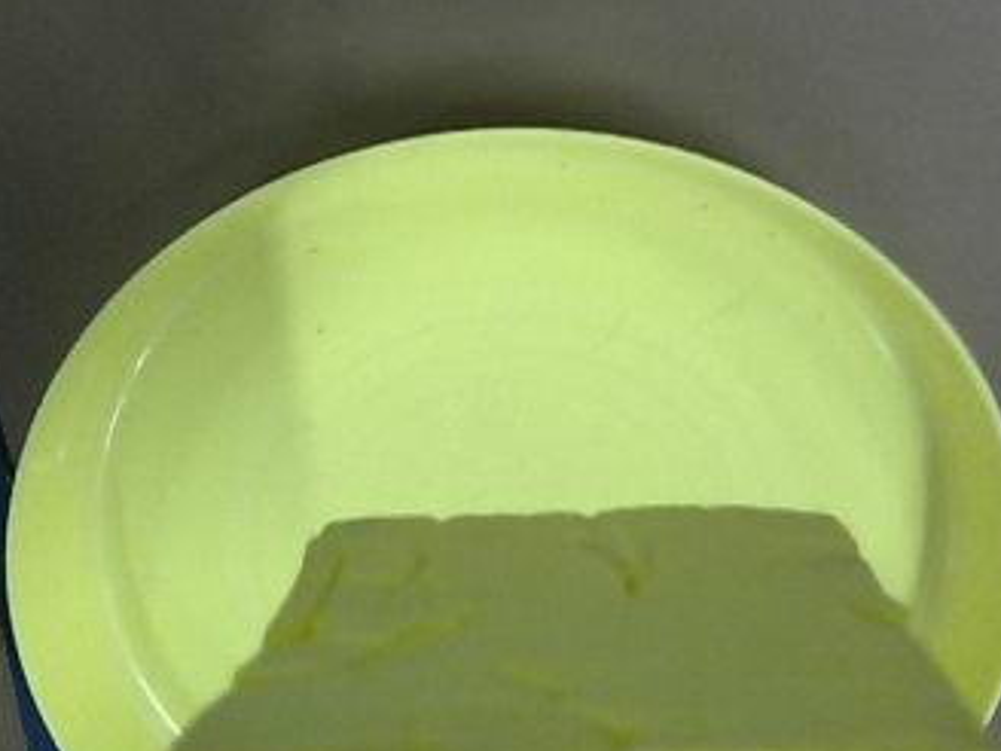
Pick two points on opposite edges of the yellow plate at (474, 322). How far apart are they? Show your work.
Physical size ≈ 19.5 cm
Opposite edges: (11, 524), (984, 385)
Size in the image = √((984 - 11)² + (524 - 385)²) = 983 px
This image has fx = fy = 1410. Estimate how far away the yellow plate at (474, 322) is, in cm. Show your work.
Distance = focal length · physical size / size in the image = 1410 · 19.5 / 983 = 28.0 cm
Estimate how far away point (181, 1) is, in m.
0.259
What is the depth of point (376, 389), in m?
0.286
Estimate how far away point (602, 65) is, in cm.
26.2
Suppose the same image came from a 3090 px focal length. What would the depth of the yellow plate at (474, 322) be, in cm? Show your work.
Distance = focal length · physical size / size in the image = 3090 · 19.5 / 983 = 61.3 cm
